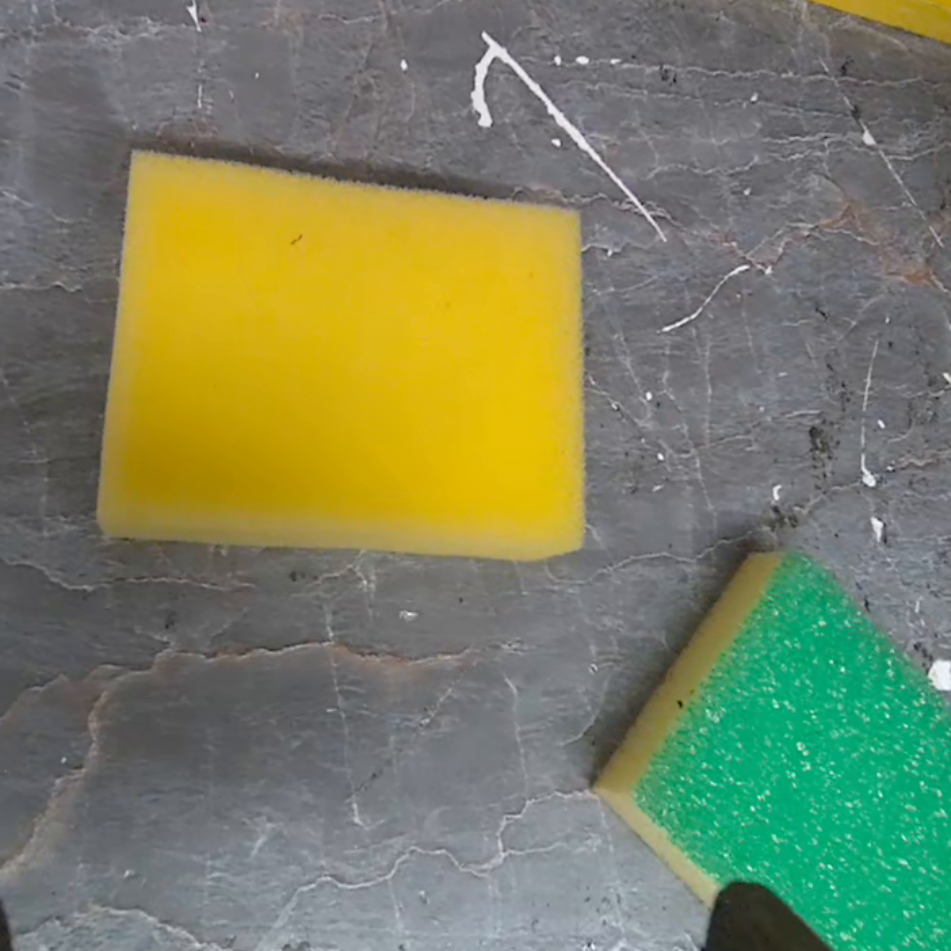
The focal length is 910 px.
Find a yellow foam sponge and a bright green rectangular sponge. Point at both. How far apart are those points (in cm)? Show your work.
Yellow foam sponge: at (351, 327), depth ≈ 18.6 cm
Bright green rectangular sponge: at (793, 772), depth ≈ 20.0 cm
Gap in the image plane ≈ 13.3 cm
Depth gap = 20.0 - 18.6 = 1.4 cm
Straight-line distance = √(gap in the image plane² + depth gap²) = √(13.3² + 1.4²) = 13.4 cm
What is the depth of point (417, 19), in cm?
23.8
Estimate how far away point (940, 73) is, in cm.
27.4
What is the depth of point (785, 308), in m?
0.246
